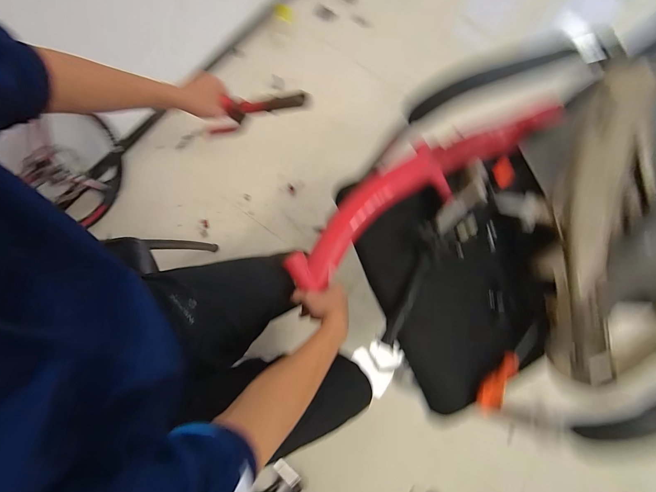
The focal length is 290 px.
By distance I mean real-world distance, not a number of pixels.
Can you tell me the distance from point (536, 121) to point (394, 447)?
100.9 cm

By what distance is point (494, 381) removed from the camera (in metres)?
0.514

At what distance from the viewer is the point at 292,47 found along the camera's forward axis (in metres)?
1.177

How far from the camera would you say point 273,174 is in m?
1.039

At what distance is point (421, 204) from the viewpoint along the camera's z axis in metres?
0.539

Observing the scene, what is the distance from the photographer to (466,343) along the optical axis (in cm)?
56.2

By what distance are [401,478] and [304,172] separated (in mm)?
1059

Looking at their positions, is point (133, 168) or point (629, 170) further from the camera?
point (133, 168)

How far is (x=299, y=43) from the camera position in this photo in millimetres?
1177

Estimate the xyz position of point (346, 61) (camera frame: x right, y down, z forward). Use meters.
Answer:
(0.077, -0.759, 1.177)

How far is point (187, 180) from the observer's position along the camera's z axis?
3.306 ft

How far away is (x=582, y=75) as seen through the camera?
18.36 inches

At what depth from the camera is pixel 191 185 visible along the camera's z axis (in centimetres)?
100.5

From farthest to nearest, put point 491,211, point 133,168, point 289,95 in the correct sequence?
point 133,168
point 491,211
point 289,95

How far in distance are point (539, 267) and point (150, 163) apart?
1149 mm

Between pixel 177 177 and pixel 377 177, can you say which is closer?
pixel 377 177

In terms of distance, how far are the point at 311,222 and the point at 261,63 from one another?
672 millimetres

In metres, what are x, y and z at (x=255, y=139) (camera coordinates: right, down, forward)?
(-0.267, -0.390, 1.045)

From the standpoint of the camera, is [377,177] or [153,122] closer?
[377,177]

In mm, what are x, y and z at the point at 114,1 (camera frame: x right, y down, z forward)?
(-521, -597, 691)

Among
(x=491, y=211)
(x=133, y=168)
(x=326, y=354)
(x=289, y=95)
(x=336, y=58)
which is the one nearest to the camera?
(x=326, y=354)

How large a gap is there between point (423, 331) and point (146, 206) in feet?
3.076

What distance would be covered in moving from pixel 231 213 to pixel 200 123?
1.142 ft
